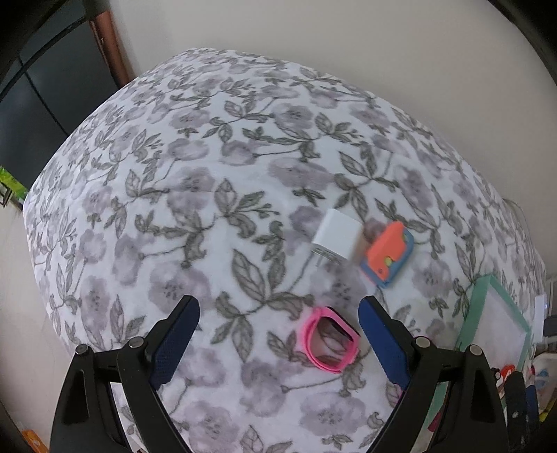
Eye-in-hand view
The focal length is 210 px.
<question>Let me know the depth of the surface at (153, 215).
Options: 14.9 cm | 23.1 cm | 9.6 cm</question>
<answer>23.1 cm</answer>
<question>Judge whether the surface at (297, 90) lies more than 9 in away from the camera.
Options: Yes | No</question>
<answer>Yes</answer>
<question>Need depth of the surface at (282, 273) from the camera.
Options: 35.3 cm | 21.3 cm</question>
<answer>21.3 cm</answer>
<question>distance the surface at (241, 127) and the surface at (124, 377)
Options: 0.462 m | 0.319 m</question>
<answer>0.319 m</answer>
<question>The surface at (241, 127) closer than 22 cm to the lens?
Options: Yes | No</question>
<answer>No</answer>
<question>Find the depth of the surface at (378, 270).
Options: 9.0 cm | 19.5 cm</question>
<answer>19.5 cm</answer>
